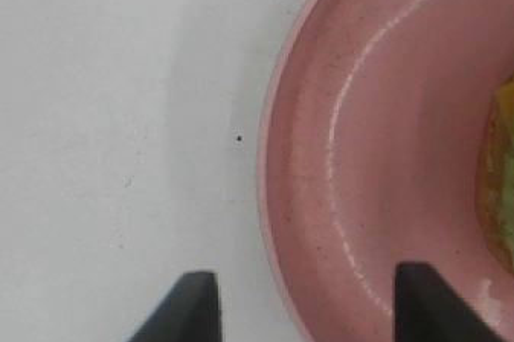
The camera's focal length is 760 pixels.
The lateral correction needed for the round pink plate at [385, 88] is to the right.
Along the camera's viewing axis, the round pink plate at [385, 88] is 10.5 inches out.
